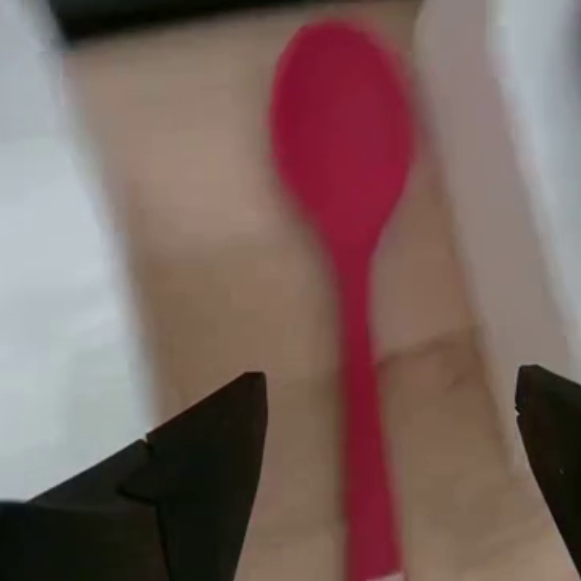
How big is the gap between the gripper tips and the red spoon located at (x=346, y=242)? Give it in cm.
Something like 6.0 centimetres.

